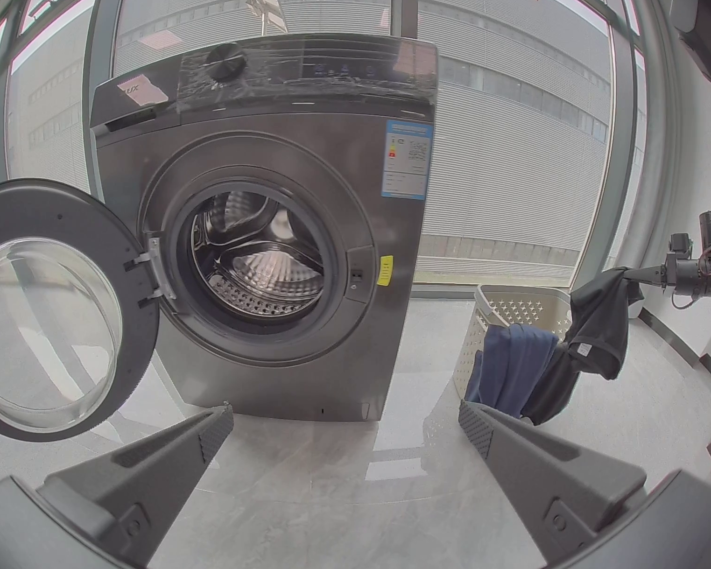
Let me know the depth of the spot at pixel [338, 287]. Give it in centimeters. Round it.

42 cm.

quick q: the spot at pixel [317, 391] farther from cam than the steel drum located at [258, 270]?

No.

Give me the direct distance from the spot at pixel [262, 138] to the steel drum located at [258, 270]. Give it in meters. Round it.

0.45 m.

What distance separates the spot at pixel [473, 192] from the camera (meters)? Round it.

1.13 m.

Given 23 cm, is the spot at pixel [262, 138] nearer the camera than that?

No.

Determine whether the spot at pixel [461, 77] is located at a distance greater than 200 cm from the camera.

No.

